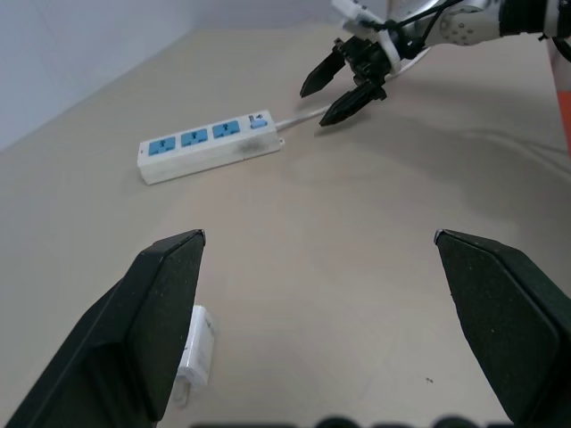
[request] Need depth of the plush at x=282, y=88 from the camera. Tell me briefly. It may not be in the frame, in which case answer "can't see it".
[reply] can't see it
[request] charger visible? (yes/no)
[reply] yes
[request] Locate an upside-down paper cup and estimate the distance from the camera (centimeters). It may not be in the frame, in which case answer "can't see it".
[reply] can't see it
